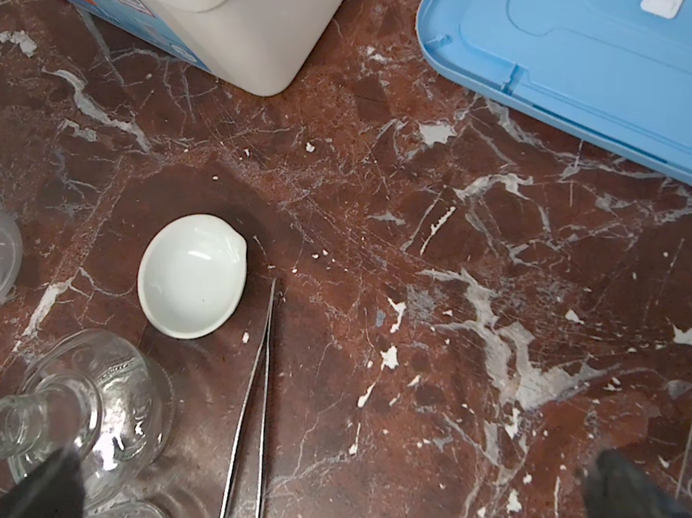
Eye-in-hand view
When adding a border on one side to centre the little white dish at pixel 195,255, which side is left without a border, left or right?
Right
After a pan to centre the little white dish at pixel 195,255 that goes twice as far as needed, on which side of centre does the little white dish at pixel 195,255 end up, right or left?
Right
